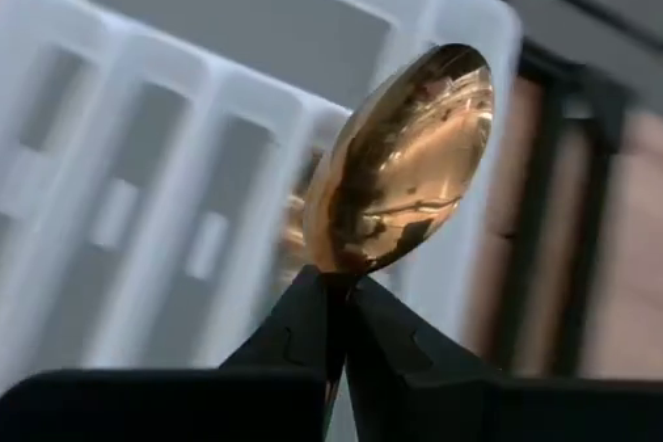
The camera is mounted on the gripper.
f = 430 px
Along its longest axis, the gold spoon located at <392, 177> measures 0.06 m.
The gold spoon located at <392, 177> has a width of 0.03 m.
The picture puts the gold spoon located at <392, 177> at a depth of 0.09 m.
